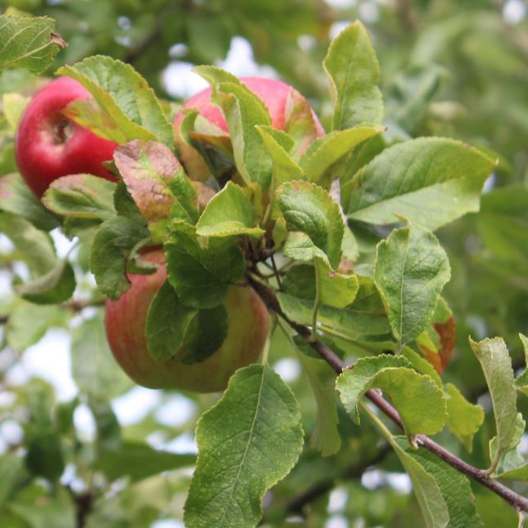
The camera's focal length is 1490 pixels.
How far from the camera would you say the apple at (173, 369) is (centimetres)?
69.9 centimetres
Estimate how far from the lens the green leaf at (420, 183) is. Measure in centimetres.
68.3 centimetres
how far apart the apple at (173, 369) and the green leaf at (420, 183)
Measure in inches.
5.6 inches
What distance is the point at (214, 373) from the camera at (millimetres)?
698 millimetres
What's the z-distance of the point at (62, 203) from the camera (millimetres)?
656 millimetres
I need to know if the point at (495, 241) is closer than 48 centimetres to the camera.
no
